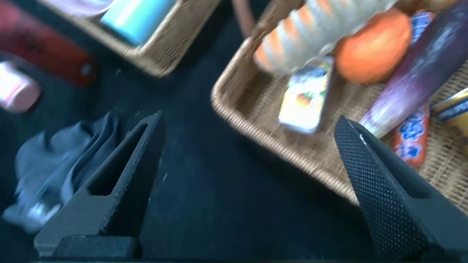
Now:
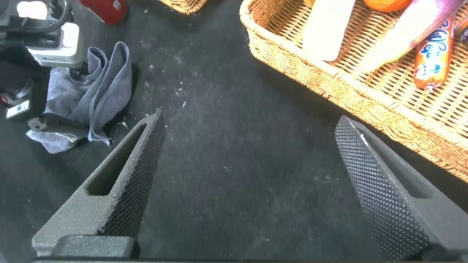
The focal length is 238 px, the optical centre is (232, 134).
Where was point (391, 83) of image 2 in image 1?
hidden
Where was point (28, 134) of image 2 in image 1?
[4, 216]
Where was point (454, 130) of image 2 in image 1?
hidden
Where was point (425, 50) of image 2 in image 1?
[403, 130]
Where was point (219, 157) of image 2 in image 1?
[204, 236]
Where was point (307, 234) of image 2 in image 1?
out of view
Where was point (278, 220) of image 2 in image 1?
out of view
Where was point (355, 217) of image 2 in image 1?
out of view
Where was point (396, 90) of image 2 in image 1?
hidden
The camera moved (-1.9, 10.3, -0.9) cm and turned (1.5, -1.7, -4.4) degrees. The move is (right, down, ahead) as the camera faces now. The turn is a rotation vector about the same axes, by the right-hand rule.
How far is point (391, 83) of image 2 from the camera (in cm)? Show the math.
Match in image 1: hidden, so can't triangulate
Estimated depth ≈ 26.5 cm
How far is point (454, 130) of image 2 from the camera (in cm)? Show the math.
Match in image 1: hidden, so can't triangulate
Estimated depth ≈ 23.9 cm
